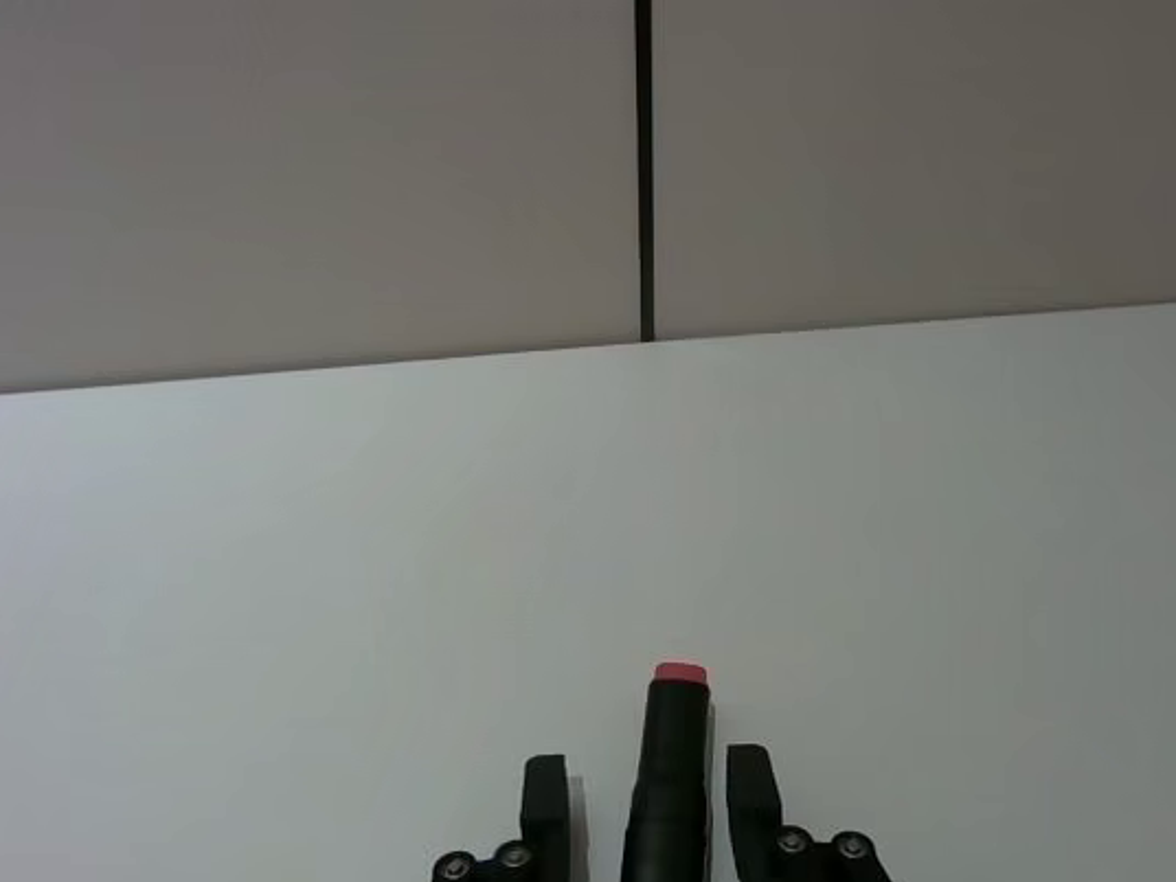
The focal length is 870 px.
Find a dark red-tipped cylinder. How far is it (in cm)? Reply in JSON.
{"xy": [668, 821], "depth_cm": 16.1}
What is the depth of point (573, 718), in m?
0.20
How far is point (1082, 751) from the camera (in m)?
0.19
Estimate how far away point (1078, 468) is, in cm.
24.1
